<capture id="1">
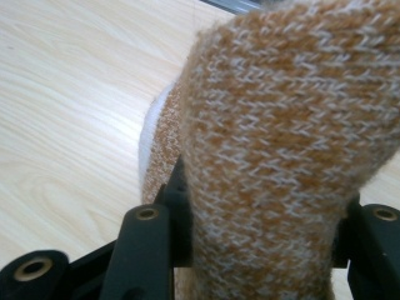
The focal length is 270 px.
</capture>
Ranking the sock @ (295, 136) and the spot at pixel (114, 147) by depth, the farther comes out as the spot at pixel (114, 147).
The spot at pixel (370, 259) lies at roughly 6 cm from the camera.
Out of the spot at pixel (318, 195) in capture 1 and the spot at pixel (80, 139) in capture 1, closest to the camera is the spot at pixel (318, 195) in capture 1.
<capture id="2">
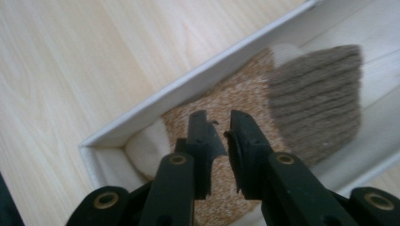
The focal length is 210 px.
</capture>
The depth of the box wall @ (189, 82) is 13 cm.
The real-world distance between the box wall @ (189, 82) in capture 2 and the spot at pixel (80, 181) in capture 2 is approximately 18 cm.
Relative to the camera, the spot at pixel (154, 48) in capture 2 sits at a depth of 24 cm.
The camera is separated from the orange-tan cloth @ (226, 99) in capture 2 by 15 cm.
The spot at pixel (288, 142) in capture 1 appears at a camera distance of 6 cm.
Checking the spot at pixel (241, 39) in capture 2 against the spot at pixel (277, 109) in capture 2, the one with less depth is the spot at pixel (277, 109) in capture 2.
